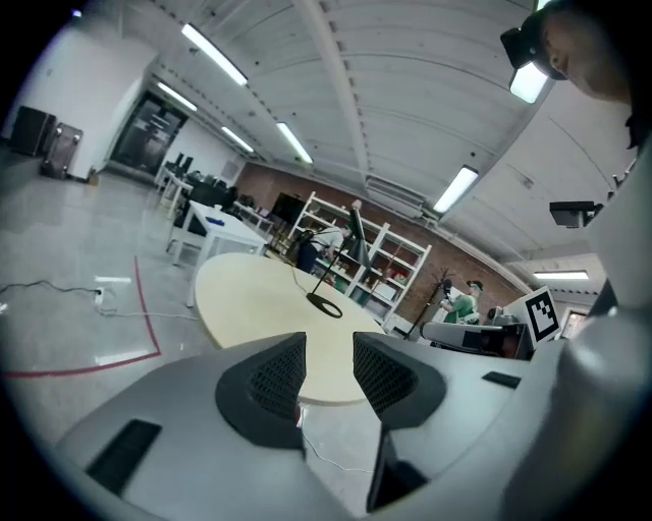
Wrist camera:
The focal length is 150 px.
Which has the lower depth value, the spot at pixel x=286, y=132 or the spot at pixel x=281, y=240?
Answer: the spot at pixel x=286, y=132
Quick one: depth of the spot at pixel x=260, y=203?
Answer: 5.05 meters
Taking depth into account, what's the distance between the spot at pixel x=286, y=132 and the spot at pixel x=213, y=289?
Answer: 3.17 meters
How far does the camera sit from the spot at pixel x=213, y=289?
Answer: 0.41 meters
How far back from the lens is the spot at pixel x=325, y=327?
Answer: 0.58 meters
